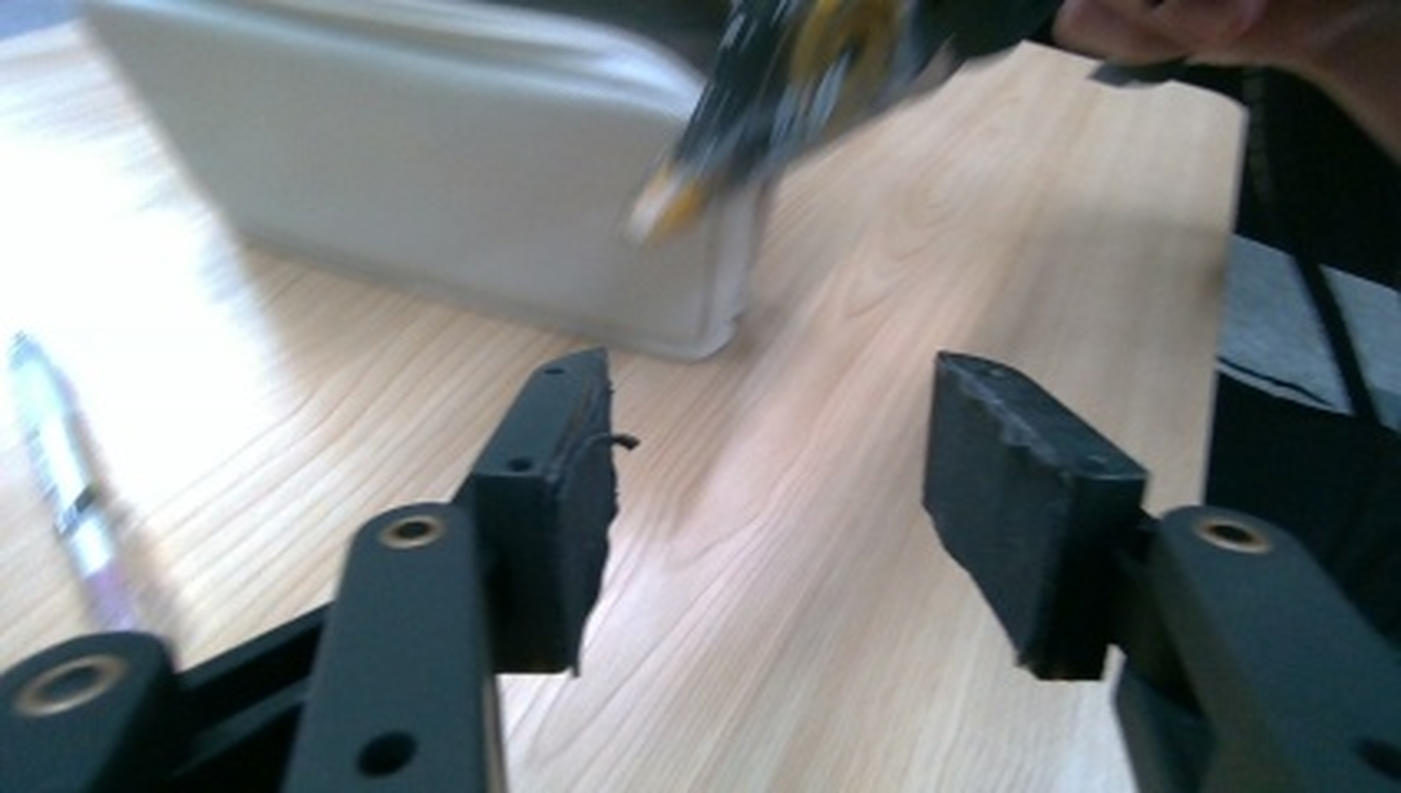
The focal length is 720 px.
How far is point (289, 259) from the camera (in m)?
0.272
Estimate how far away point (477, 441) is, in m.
0.219
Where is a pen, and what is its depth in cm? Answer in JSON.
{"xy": [51, 421], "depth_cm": 21.0}
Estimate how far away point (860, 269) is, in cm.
29.4
